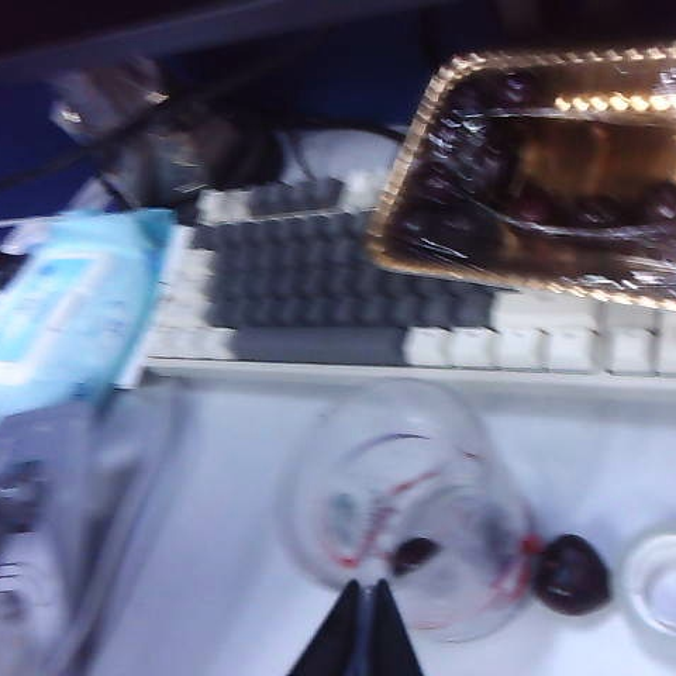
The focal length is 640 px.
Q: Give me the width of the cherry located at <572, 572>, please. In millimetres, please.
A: 28 mm
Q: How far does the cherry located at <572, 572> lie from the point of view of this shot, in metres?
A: 0.248 m
